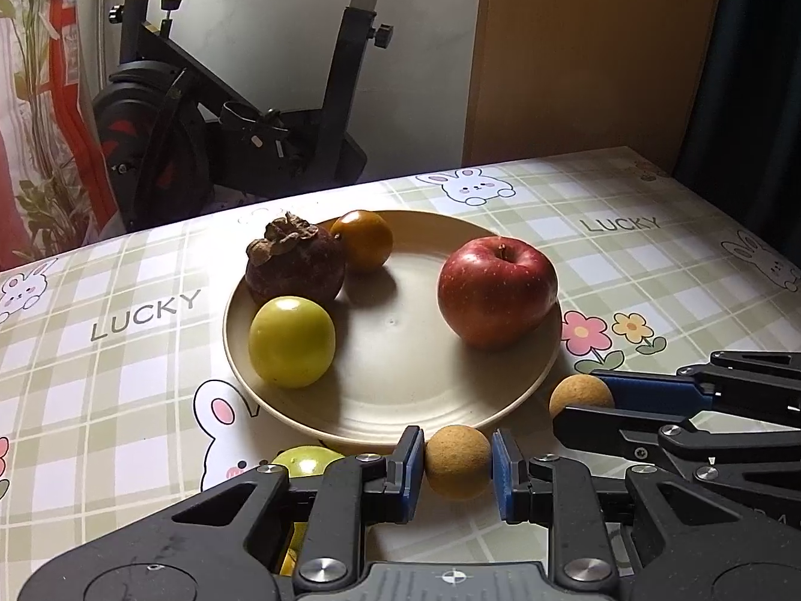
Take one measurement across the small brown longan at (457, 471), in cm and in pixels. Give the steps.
Physical size ≈ 2.6 cm
Opposite edges: (457, 425), (457, 500)
Size in pixels = 500 − 425 = 75 px
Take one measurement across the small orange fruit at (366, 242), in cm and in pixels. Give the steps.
Physical size ≈ 4.2 cm
Opposite edges: (350, 211), (380, 267)
Size in pixels = √((380 − 350)² + (267 − 211)²) = 64 px
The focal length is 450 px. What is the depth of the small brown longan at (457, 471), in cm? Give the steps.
Depth = focal length × physical size / size in pixels = 450 × 2.6 / 75 = 15.6 cm
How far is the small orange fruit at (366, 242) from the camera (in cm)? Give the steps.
Depth = focal length × physical size / size in pixels = 450 × 4.2 / 64 = 29.5 cm
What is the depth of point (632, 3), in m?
0.426
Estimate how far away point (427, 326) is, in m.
0.272
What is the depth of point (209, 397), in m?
0.225
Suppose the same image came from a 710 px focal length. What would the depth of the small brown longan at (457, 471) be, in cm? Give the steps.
Depth = focal length × physical size / size in pixels = 710 × 2.6 / 75 = 24.6 cm
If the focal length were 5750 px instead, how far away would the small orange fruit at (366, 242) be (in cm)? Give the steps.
Depth = focal length × physical size / size in pixels = 5750 × 4.2 / 64 = 377.3 cm
